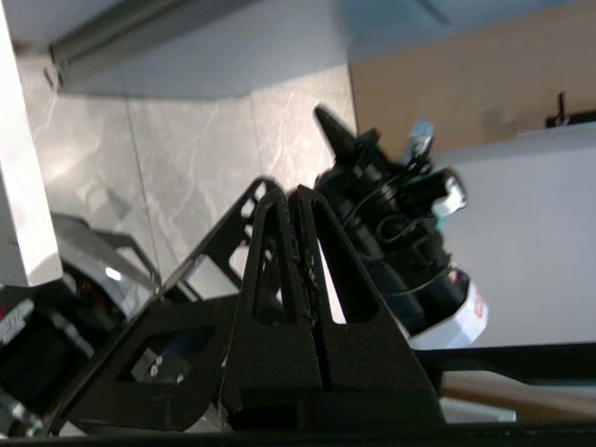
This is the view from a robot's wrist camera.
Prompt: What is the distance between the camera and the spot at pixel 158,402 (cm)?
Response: 30.4 centimeters

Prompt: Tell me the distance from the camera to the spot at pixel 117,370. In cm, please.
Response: 37.9 centimeters

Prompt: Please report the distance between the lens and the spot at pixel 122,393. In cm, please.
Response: 34.1 centimeters

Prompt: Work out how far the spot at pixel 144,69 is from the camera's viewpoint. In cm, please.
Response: 85.6 centimeters

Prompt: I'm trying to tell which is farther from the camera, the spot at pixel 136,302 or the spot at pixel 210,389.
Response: The spot at pixel 136,302

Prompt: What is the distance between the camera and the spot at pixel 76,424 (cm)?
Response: 35.2 centimeters

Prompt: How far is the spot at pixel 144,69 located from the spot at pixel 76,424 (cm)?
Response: 74.0 centimeters

